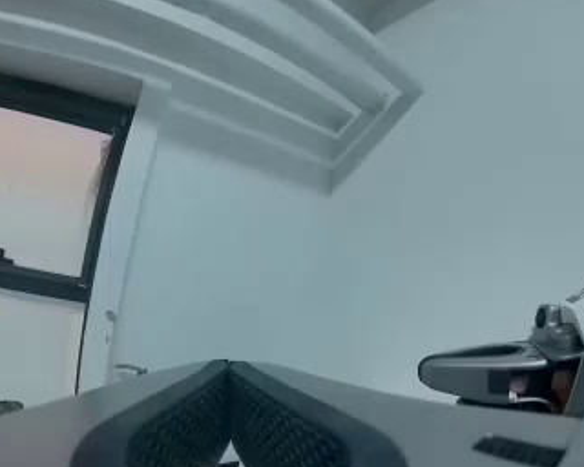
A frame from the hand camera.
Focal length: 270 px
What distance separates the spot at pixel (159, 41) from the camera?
It's roughly 0.934 meters from the lens.
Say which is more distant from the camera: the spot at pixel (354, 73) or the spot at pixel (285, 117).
I'd go with the spot at pixel (285, 117).
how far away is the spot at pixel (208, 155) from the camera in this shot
Roughly 1.105 meters.
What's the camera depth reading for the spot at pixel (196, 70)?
It's roughly 1.059 meters from the lens.
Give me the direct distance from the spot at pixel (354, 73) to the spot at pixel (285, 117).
My estimate is 0.399 meters.
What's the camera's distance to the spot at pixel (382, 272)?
Roughly 1.166 meters from the viewpoint.
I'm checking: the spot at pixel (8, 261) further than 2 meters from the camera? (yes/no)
No
